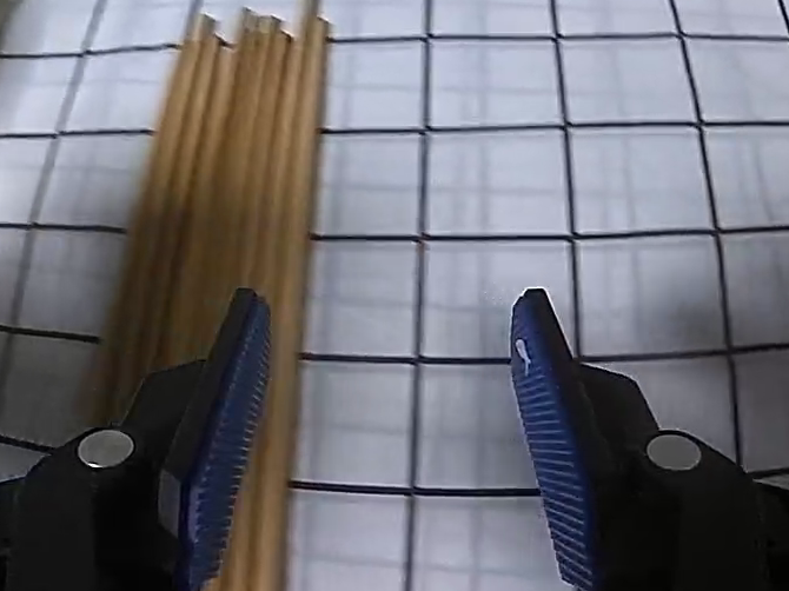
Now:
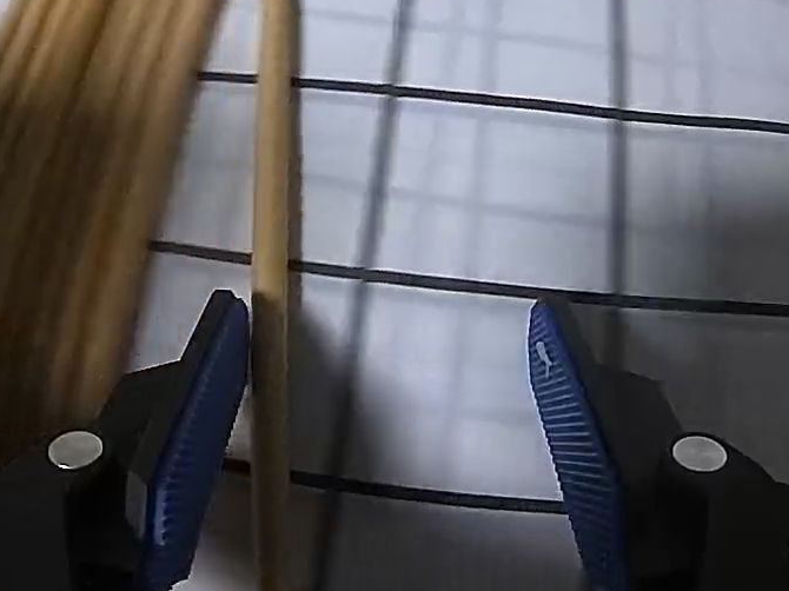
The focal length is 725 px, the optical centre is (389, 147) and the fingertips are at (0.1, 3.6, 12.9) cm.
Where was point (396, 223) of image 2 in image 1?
[432, 325]
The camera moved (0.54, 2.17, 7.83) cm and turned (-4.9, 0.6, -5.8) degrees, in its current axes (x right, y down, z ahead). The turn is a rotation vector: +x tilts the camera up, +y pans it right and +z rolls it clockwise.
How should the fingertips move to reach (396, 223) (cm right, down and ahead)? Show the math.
In image 1: (432, 325)
Lens distortion: too large to triangulate
Estimated depth ≈ 13.8 cm
Right of the camera = (x − centre x) × depth / focal length = (396 − 389) × 13.8 / 725 = 0.1 cm
Down from the camera = (y − centre y) × depth / focal length = (223 − 147) × 13.8 / 725 = 1.4 cm
Offset = (right, down, depth) − fingertips = (0.1, 1.4, 13.8) − (0.1, 3.6, 12.9) = (0.0, -2.2, 0.9) cm
Between the fingers? no
